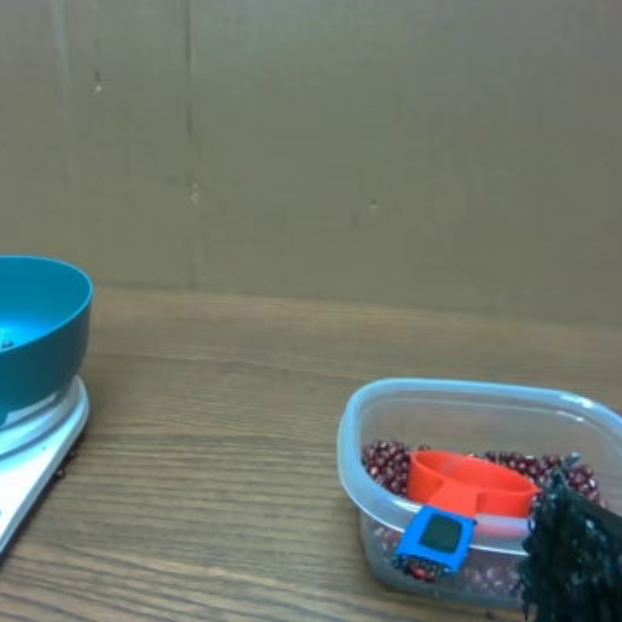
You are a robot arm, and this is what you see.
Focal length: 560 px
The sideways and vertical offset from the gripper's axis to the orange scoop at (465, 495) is 3.6 in to the right and 4.5 in down.
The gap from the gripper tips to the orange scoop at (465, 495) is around 7.7 in.
